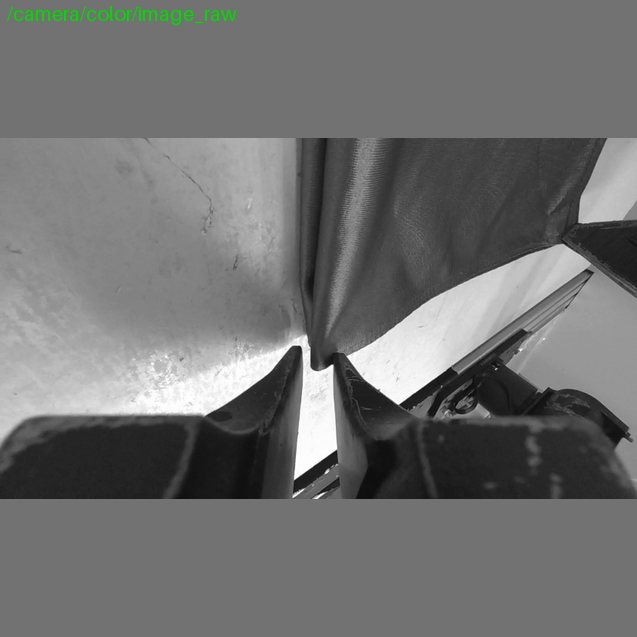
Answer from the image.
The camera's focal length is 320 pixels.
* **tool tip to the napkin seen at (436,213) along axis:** 63 mm
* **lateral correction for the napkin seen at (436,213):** Right
